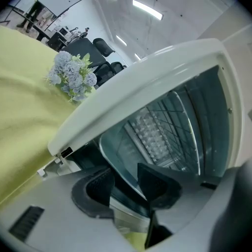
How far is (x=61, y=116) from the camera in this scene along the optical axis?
0.14 m

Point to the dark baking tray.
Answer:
(113, 147)

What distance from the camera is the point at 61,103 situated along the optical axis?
149mm

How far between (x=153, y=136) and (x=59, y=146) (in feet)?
1.07

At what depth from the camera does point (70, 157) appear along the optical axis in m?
0.09

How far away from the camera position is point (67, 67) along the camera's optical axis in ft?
0.42

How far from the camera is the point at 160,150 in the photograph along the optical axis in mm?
332

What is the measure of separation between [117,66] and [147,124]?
1150 millimetres

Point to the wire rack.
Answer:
(183, 123)

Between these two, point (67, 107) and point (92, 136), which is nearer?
point (92, 136)

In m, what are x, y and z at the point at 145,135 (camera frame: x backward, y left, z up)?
(-0.323, -0.086, -0.043)

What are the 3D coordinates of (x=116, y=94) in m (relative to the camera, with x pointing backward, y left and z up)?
(-0.047, 0.006, 0.021)

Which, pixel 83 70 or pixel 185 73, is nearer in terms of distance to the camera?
pixel 185 73

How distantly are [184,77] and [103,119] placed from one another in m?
0.07

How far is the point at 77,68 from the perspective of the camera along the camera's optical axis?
14.2 cm

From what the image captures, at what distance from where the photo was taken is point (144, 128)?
1.038 ft

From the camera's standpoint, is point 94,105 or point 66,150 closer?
point 94,105

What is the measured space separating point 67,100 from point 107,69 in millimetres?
1155

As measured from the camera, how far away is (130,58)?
3.75 m
